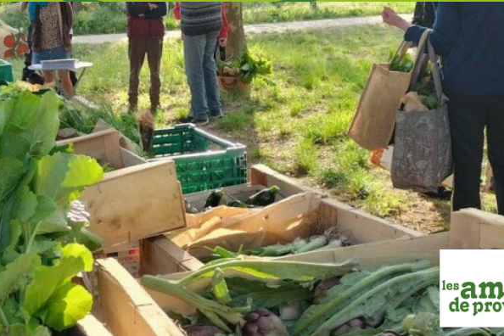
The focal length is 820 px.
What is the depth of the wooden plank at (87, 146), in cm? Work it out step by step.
Endpoints: (56, 142), (119, 134)
Physical span ≈ 28.8 cm
Span in the image = √((119 − 56)² + (142 − 134)²) = 64 px
Depth = focal length × physical span ÷ span in the image = 820 × 28.8 ÷ 64 = 369.0 cm
